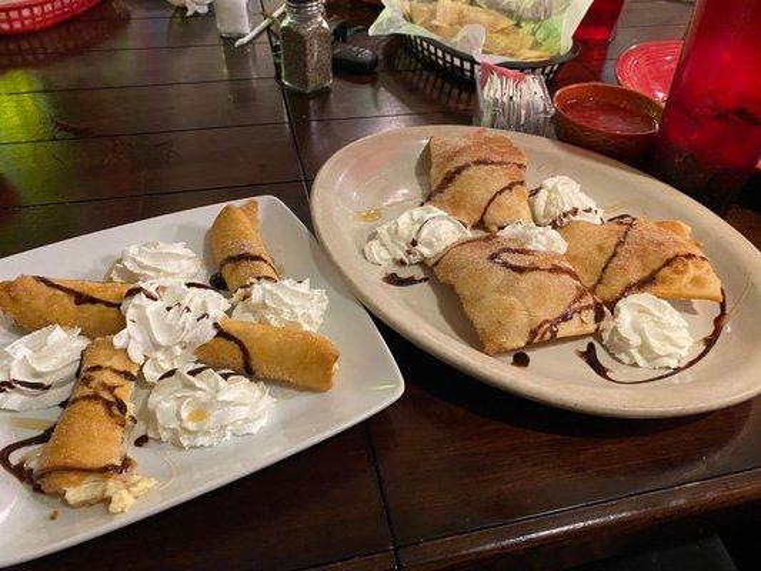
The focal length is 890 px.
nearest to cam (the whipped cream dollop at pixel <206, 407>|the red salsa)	whipped cream dollop
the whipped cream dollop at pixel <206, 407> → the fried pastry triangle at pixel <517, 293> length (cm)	21.1
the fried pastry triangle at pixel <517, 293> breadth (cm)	7.2
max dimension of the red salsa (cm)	8.2
